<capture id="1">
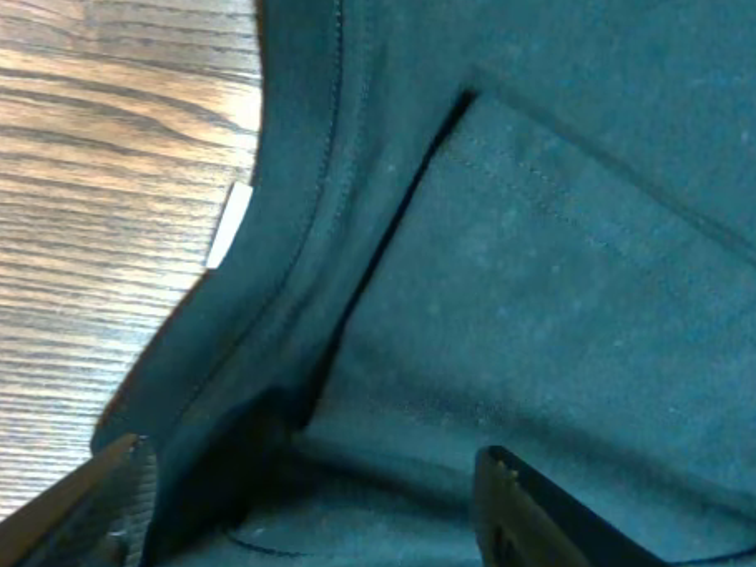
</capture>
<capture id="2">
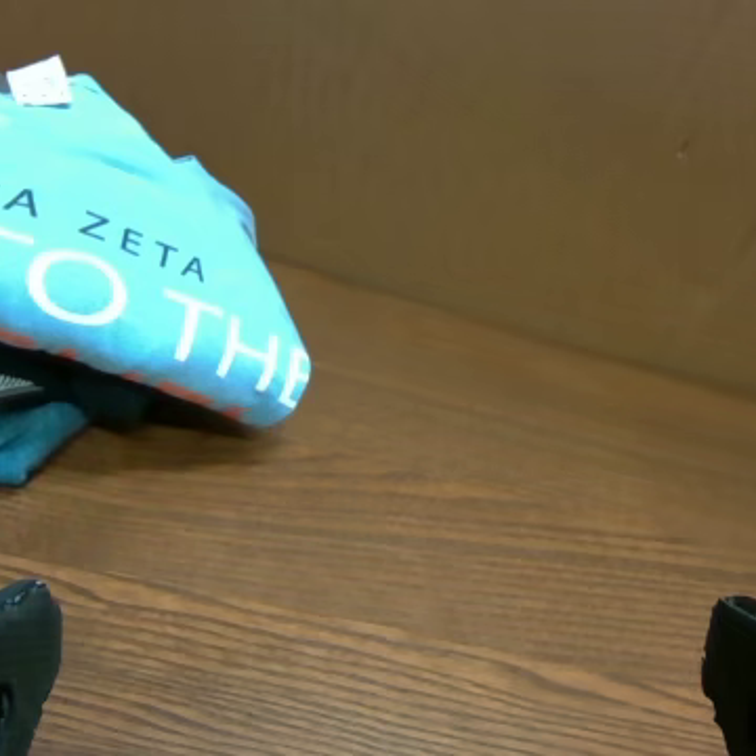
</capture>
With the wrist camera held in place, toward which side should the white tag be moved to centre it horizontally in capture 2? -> right
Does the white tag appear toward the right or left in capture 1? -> left
